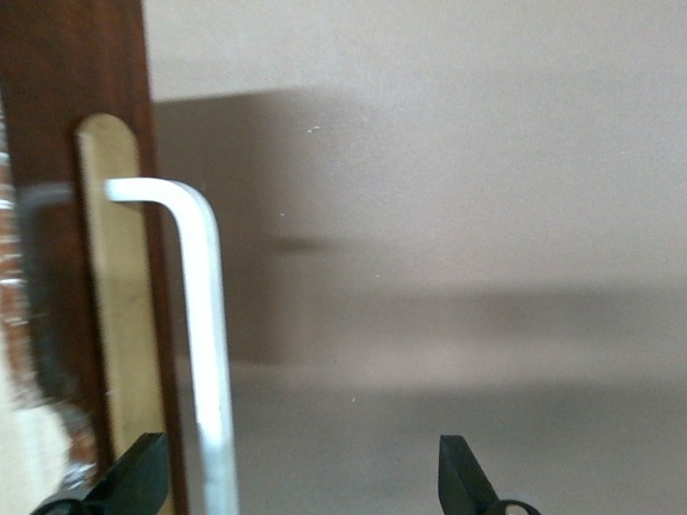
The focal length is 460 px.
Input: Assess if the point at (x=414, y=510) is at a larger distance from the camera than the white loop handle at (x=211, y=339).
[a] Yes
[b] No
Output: a
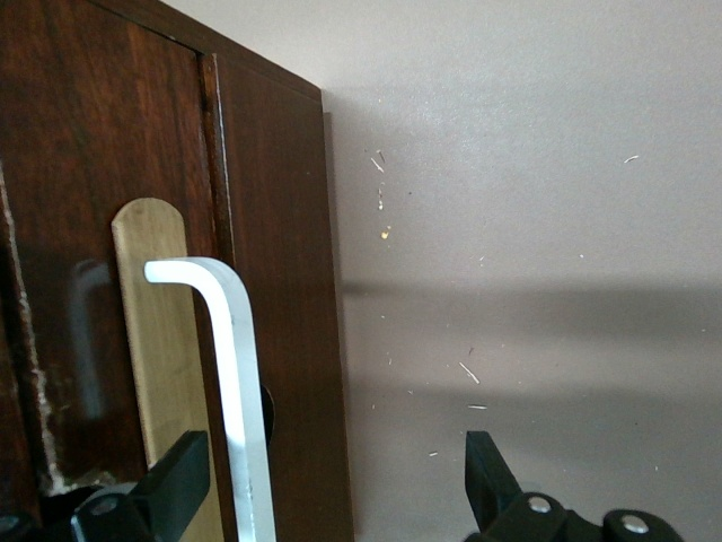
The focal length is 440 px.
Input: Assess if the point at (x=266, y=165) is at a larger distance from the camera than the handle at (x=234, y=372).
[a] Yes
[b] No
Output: a
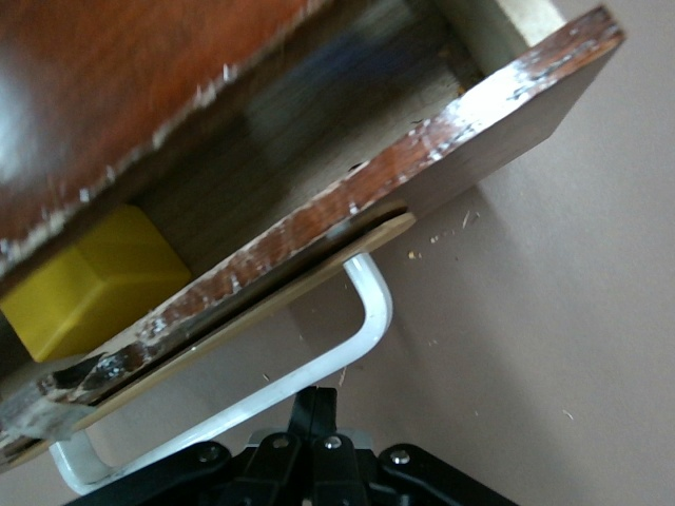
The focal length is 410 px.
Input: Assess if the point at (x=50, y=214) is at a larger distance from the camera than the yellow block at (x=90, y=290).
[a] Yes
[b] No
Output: b
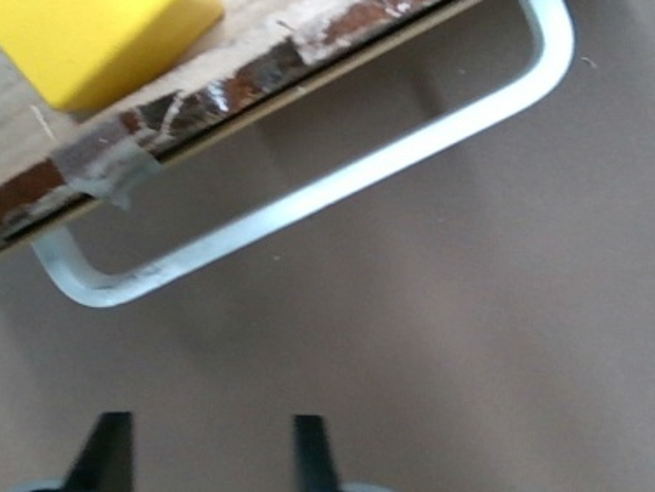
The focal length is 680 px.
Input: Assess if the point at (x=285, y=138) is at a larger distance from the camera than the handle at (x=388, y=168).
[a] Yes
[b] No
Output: a
